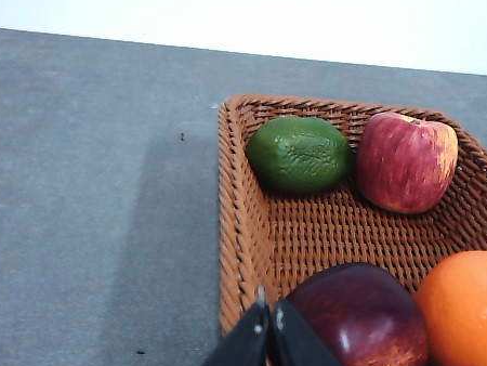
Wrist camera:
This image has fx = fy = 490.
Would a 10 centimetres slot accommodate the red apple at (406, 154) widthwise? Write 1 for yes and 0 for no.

1

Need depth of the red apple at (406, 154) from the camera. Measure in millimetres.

335 millimetres

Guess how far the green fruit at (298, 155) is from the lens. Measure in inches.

13.7 inches

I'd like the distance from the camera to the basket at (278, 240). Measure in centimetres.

32.8 centimetres

